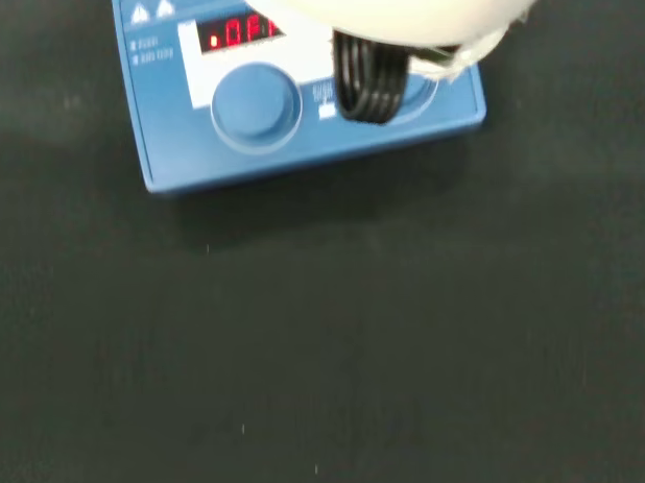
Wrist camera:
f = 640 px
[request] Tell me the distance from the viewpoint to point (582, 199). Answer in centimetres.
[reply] 28.9 centimetres.
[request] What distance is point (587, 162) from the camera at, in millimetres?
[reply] 296 millimetres.
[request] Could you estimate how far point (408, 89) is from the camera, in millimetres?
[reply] 282 millimetres.
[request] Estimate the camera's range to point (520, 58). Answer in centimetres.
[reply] 32.1 centimetres.
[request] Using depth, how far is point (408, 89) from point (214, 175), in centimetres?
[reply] 9.6 centimetres.
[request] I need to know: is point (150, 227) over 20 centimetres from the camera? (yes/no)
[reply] Yes.
